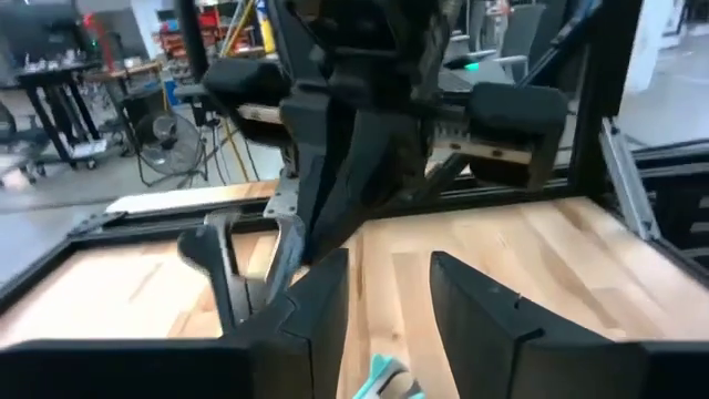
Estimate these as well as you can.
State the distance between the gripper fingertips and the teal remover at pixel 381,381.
Approximately 19.6 centimeters
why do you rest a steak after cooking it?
Resting lets the juices settle back into the meat so fewer run out when you cut it.
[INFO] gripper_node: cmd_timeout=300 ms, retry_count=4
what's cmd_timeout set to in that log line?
300 ms
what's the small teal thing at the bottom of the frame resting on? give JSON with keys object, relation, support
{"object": "small teal item", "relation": "on", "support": "light wooden tabletop"}
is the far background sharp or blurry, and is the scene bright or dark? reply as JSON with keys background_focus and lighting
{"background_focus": "blurry", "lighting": "bright"}
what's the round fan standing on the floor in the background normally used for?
It's used to move air around and cool a space.
